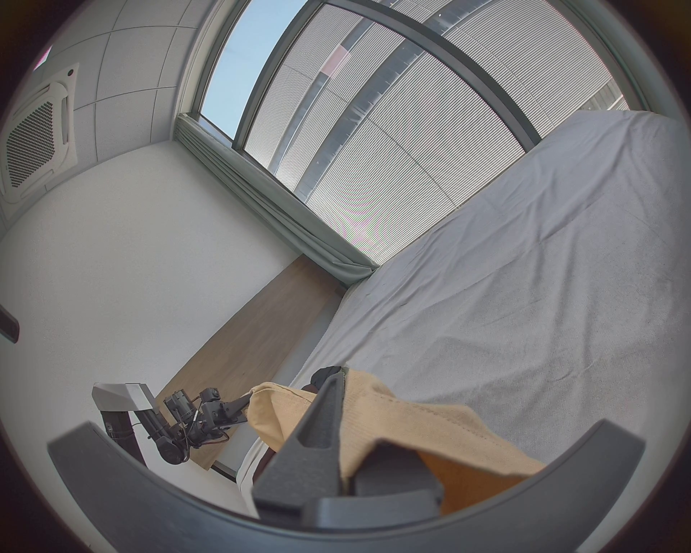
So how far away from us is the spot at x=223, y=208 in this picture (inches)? Close to 52.3 inches.
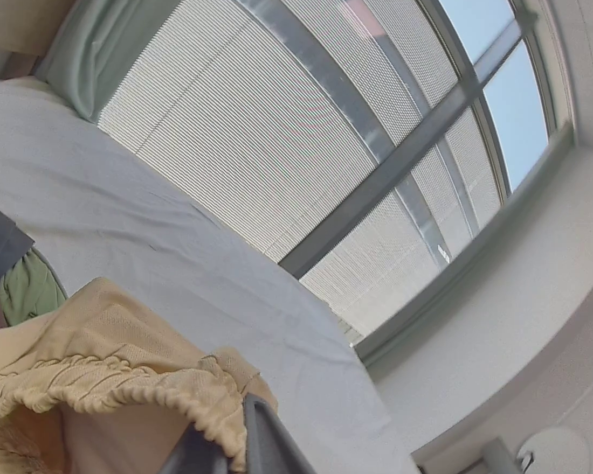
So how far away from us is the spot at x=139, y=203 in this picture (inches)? Close to 27.4 inches.
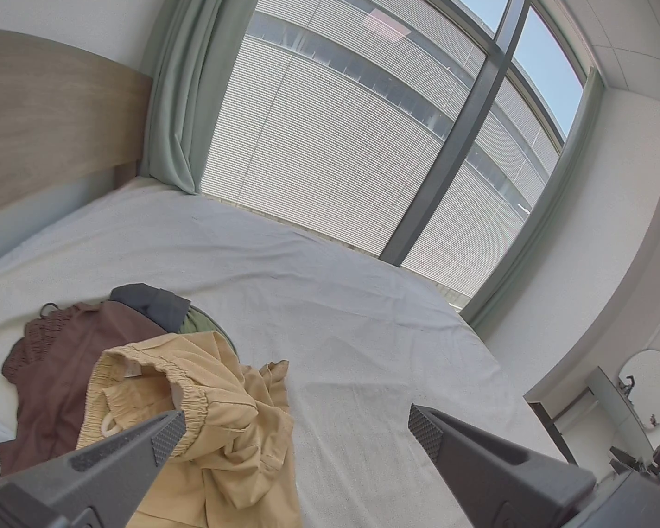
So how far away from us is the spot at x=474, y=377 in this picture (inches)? Close to 31.8 inches.
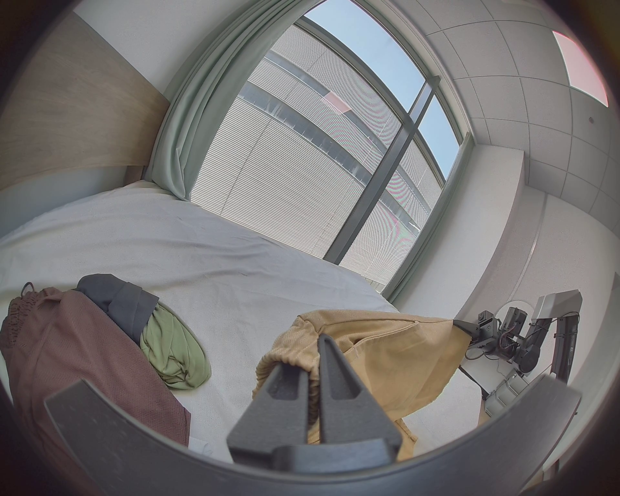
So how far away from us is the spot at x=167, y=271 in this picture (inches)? Close to 13.2 inches.
